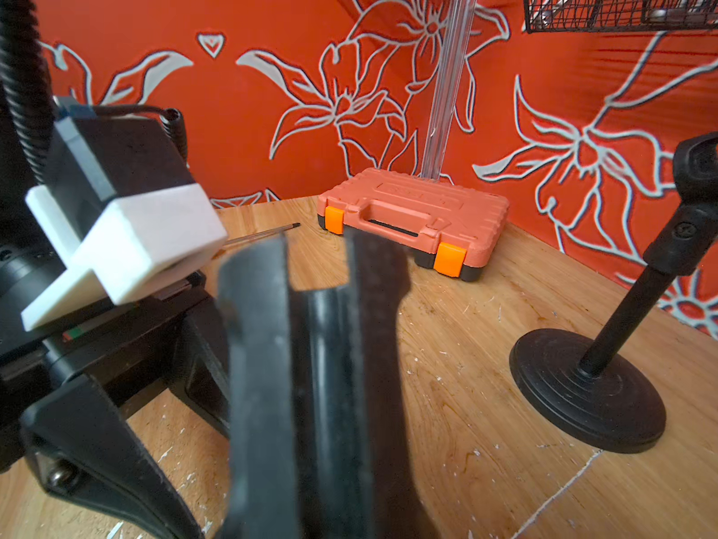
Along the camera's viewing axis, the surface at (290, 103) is 57.8 cm out.
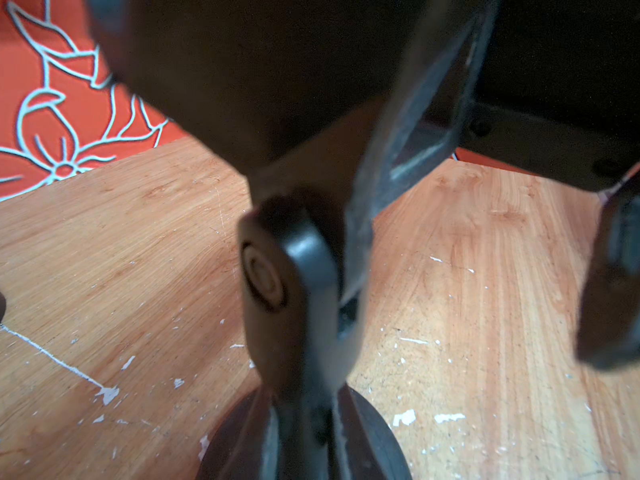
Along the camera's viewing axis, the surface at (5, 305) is 21.6 cm out.
